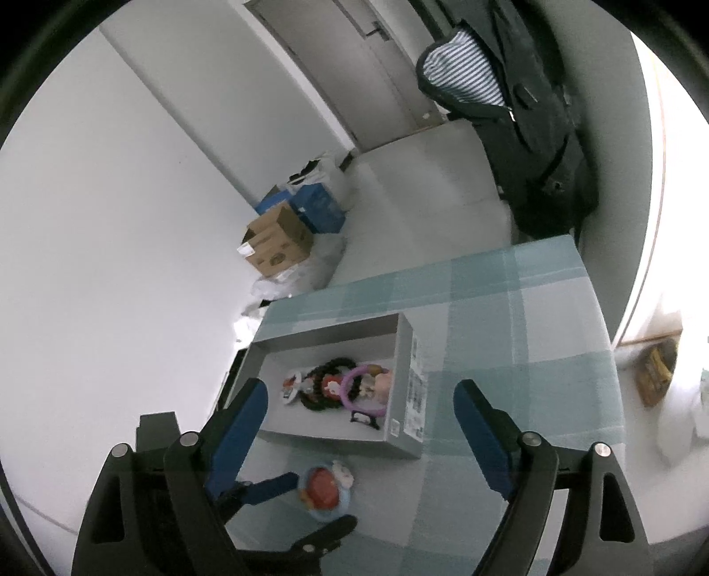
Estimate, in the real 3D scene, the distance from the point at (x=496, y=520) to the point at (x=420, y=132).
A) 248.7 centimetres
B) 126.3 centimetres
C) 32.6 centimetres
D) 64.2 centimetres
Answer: A
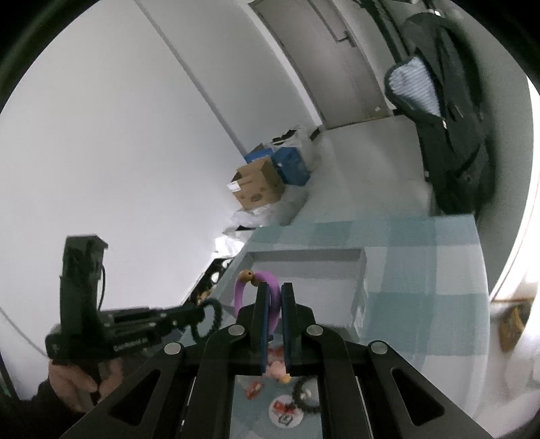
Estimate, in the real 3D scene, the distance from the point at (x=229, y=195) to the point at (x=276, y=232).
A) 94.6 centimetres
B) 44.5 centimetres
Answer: A
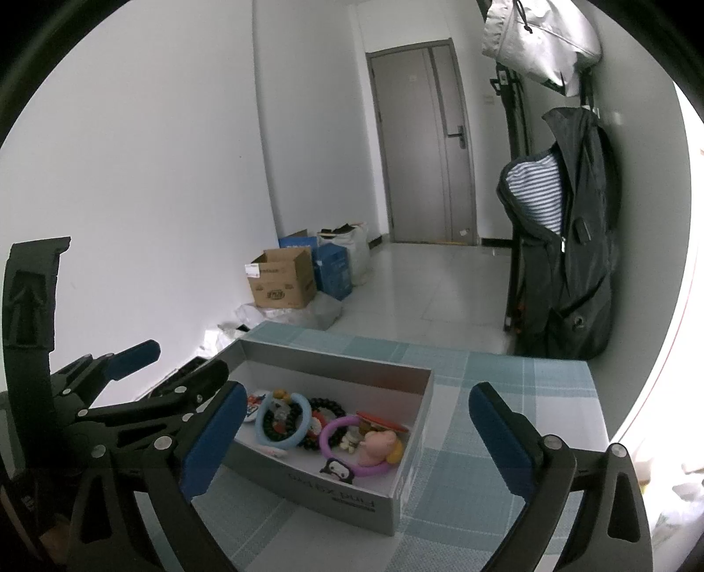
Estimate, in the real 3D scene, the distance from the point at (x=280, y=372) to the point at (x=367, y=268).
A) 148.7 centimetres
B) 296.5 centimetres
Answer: A
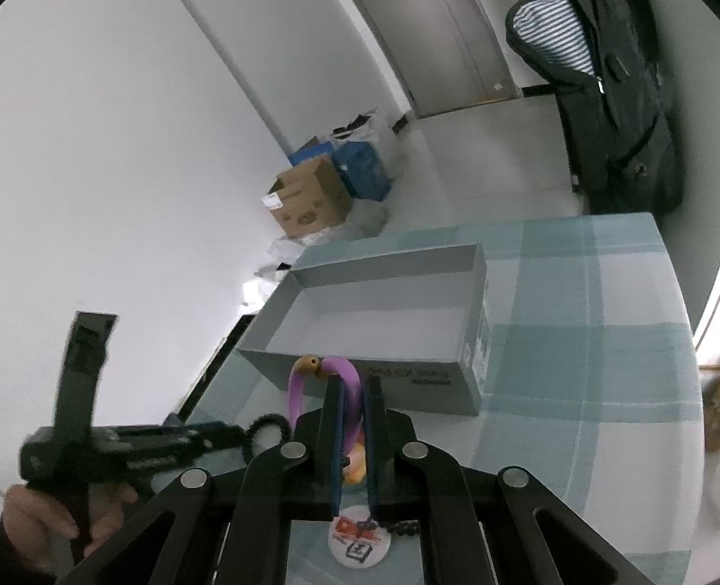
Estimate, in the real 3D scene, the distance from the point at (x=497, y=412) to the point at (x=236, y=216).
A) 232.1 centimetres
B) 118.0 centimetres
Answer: B
